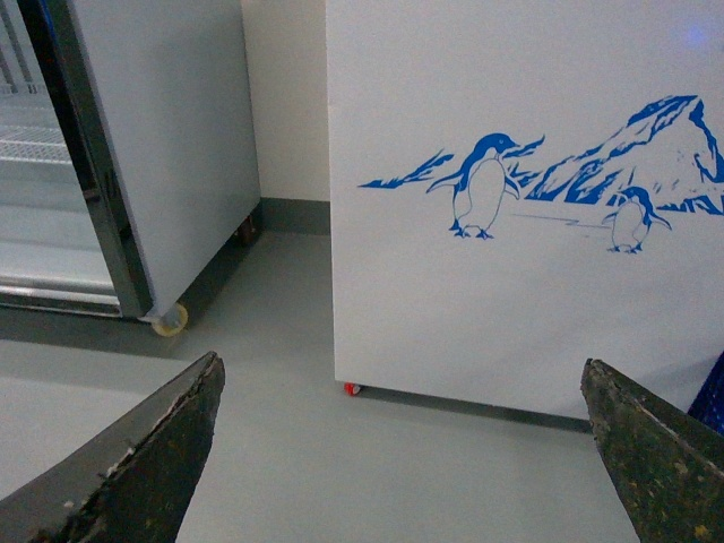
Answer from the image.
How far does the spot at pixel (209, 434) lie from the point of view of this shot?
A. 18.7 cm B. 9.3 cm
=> B.
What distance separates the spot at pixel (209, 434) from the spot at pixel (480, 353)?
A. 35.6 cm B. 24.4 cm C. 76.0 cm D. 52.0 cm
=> D.
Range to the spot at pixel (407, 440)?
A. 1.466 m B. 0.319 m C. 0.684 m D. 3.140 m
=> C.
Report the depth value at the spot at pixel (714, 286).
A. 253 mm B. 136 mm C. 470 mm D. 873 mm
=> C.
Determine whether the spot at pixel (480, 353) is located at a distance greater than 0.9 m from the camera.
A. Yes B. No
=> B.
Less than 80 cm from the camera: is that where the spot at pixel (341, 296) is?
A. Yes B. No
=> A.
